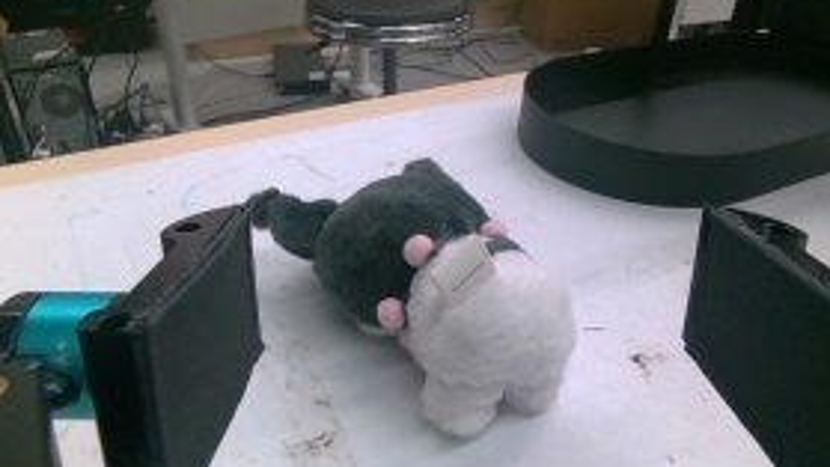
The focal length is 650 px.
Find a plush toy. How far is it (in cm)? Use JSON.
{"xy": [432, 278], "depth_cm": 19.4}
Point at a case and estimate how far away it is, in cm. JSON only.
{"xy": [676, 123], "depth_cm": 42.5}
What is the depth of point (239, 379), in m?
0.098
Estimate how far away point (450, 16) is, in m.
1.151
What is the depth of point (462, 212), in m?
0.229
